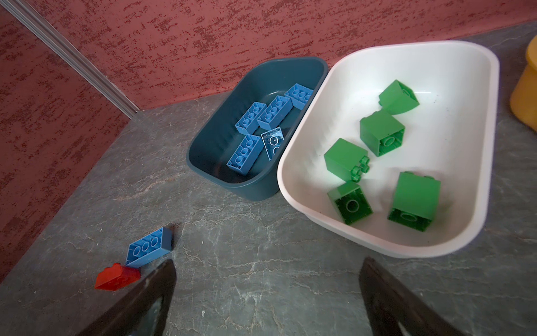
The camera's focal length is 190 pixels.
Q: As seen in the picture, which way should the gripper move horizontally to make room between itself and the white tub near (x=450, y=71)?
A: left
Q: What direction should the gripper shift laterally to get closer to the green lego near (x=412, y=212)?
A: right
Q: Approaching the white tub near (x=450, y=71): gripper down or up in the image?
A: up
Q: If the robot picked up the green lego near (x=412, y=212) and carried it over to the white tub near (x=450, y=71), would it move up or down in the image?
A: up
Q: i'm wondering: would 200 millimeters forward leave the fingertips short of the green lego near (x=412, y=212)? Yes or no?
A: no
